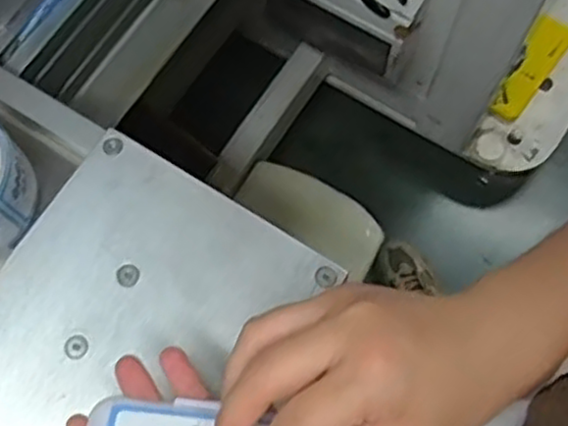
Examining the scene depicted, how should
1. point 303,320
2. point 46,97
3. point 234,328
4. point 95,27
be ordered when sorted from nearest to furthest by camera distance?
point 303,320
point 234,328
point 46,97
point 95,27

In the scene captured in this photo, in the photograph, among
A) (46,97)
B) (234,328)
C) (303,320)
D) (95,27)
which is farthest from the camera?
(95,27)

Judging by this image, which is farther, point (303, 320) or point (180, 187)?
point (180, 187)

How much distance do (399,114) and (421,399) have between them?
3.577ft

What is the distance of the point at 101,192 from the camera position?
17.59 inches

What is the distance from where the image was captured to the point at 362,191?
1481mm

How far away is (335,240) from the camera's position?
119.1 centimetres

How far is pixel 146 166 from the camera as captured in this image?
44.9cm

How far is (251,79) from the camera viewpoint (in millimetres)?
1397

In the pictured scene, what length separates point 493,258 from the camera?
55.43 inches

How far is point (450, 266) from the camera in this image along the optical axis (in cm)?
145.5

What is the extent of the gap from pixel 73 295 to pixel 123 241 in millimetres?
43

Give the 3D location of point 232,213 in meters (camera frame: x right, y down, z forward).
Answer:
(-0.032, 0.000, 0.438)

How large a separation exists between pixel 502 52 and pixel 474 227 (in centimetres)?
46.9

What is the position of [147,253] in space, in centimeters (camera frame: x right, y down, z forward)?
(-8.3, 2.4, 43.4)

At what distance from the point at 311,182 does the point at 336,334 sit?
0.92m

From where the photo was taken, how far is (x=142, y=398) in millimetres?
344

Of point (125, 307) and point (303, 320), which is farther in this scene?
point (125, 307)

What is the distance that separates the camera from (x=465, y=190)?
4.673 ft

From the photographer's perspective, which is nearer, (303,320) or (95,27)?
(303,320)

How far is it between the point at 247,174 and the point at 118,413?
920 millimetres

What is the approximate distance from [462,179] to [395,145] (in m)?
0.14

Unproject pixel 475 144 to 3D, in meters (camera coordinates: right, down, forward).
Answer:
(0.353, -0.128, 1.327)
